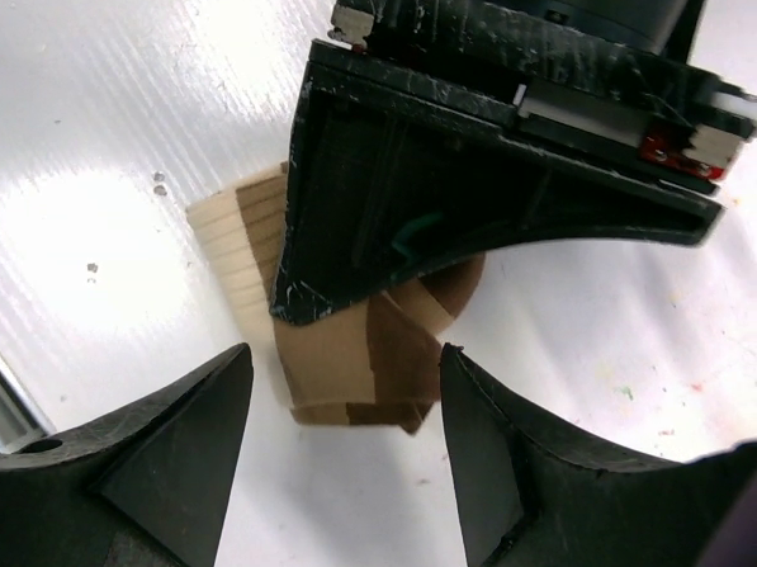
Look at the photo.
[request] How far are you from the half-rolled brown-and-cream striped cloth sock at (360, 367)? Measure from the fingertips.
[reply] Something like 0.9 centimetres.
